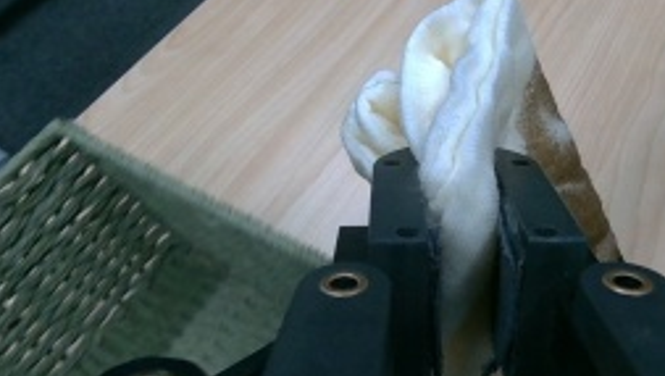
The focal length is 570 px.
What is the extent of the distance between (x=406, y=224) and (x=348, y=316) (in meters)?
0.018

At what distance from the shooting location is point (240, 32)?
46.0 centimetres

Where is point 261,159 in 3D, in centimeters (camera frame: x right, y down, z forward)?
(-4.5, -1.9, 38.5)

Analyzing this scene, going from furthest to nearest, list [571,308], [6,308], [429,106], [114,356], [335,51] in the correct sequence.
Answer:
[335,51] → [114,356] → [6,308] → [429,106] → [571,308]

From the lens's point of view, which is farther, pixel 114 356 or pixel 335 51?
pixel 335 51

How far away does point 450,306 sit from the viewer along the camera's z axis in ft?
0.302

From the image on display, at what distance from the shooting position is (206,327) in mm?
319

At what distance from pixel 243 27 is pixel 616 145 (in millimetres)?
293

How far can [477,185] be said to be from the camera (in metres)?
0.092

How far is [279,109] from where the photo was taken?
0.406m

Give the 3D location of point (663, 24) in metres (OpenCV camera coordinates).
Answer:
(0.230, -0.114, 0.373)

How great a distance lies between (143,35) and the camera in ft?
5.077

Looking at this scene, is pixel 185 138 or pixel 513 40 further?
pixel 185 138

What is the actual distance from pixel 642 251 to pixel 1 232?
309 mm

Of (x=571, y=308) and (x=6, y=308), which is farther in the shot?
(x=6, y=308)

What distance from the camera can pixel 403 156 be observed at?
10.3 cm

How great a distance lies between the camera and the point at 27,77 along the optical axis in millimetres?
1545

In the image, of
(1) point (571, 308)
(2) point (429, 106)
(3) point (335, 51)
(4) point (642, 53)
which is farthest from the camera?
(3) point (335, 51)

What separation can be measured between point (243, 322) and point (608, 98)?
0.860 feet

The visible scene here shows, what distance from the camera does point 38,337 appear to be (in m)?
0.298

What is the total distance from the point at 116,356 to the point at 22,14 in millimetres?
1666

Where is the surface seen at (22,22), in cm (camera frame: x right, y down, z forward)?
(-83.3, -44.9, 168.7)

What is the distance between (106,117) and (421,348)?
407 millimetres
